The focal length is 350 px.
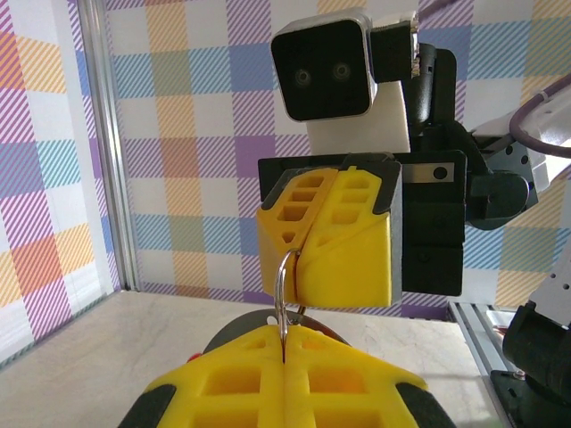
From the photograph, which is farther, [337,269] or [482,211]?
[482,211]

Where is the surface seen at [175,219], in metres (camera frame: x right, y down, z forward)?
(-0.245, 0.011, 0.818)

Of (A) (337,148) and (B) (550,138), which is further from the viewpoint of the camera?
(B) (550,138)

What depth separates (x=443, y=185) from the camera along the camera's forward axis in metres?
0.161

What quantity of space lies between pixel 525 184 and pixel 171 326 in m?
0.599

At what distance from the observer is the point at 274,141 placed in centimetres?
71.9

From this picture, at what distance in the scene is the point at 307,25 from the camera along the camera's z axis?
0.145m

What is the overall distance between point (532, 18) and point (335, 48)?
2.056 ft

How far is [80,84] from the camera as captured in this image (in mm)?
724

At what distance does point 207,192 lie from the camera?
0.782 meters

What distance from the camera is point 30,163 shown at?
2.041 ft

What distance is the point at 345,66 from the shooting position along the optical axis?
149 mm

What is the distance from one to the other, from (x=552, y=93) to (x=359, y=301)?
29.2 cm

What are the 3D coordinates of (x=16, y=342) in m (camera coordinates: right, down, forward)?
(-0.456, 0.221, 0.600)

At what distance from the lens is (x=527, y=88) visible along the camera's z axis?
592mm

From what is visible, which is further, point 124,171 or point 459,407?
point 124,171

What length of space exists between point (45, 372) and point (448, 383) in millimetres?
597

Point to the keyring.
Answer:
(279, 295)
